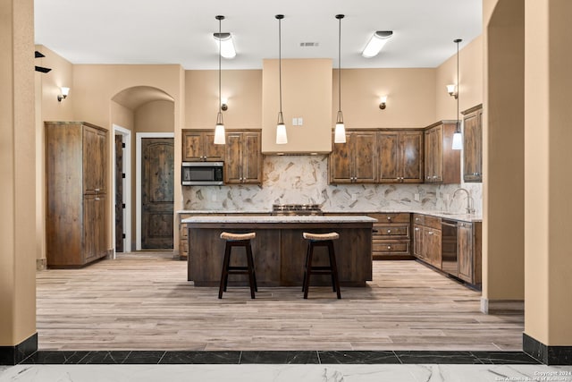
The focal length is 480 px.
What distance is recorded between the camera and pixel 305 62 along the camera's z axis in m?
7.77

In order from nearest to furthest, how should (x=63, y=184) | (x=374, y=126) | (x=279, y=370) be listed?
(x=279, y=370) < (x=63, y=184) < (x=374, y=126)

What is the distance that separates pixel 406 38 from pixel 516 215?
10.9 ft

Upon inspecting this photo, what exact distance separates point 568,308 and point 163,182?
755 cm

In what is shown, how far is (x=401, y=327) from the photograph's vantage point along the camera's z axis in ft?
13.3

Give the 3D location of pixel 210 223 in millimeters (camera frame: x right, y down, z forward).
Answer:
(-890, 379, 5602)

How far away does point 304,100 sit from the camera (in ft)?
25.4

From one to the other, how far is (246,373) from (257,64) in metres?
6.08

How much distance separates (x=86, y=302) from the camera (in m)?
4.98

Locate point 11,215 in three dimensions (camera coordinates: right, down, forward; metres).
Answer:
(-1.86, 0.16, 3.22)

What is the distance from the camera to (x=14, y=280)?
3.21 m

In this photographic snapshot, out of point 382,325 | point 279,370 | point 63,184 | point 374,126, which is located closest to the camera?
point 279,370

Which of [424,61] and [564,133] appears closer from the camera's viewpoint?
[564,133]

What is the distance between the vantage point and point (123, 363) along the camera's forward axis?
10.6ft

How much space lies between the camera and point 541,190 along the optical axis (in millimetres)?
3258

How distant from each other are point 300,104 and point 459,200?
2.91 meters

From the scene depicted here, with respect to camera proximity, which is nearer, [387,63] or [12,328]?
[12,328]

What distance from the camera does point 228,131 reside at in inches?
319

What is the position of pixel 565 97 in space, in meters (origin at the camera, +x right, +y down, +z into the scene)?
(1.88, -0.63, 3.19)

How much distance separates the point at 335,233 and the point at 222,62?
3.91 meters

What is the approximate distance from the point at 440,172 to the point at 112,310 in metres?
5.02

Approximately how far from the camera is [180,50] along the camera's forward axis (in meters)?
7.29

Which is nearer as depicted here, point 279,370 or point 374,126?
point 279,370
